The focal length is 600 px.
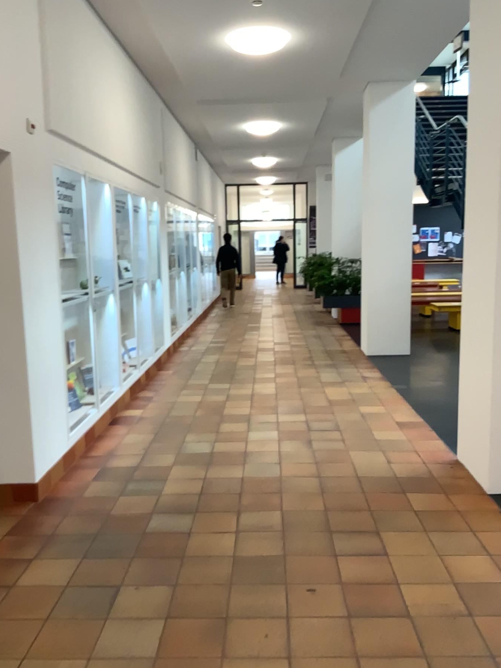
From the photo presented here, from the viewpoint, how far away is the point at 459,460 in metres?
4.05

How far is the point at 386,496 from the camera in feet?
11.9

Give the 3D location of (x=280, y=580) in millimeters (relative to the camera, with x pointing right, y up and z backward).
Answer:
(135, -1126, -2755)

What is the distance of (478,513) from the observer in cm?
338

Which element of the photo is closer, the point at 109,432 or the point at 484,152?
the point at 484,152

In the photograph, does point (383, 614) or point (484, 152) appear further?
point (484, 152)

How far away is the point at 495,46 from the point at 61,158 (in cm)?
281

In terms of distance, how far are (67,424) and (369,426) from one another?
236 cm

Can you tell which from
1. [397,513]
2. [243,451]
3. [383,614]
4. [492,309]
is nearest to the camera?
[383,614]

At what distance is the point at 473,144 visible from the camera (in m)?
3.62

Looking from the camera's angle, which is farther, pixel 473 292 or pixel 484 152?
pixel 473 292

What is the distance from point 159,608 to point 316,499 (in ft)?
4.27

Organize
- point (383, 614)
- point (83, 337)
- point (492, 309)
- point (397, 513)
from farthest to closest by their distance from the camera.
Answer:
point (83, 337) → point (492, 309) → point (397, 513) → point (383, 614)

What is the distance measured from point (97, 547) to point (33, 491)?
2.89 ft

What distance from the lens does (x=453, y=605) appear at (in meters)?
2.54

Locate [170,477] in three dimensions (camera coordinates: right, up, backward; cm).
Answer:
(-53, -95, -398)

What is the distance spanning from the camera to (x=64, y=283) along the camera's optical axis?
14.5 ft

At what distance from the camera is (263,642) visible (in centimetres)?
234

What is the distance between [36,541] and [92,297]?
222 centimetres

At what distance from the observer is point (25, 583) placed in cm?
278

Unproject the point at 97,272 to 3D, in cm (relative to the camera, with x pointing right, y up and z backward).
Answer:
(-126, 51, -496)

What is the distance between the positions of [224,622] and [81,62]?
154 inches

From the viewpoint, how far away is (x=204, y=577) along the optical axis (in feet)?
9.17
